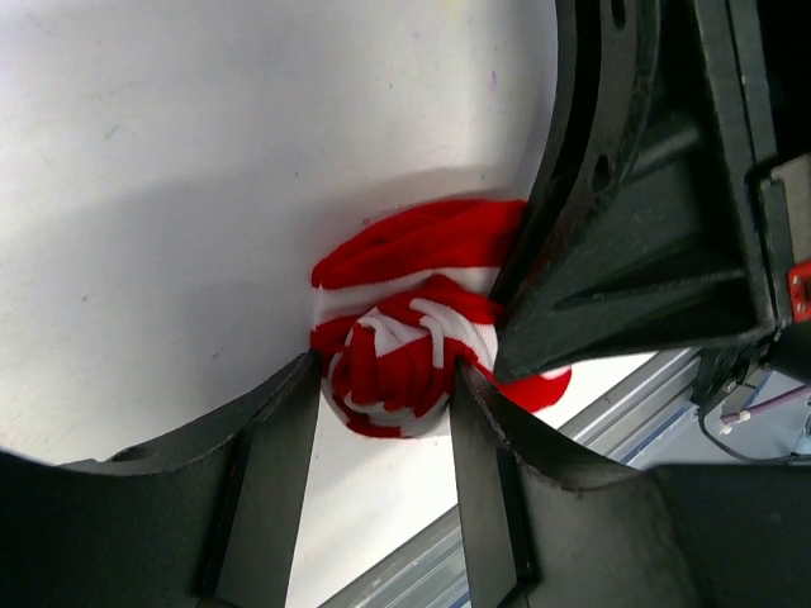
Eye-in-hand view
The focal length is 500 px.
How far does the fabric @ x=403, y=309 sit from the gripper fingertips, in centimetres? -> 2 cm.
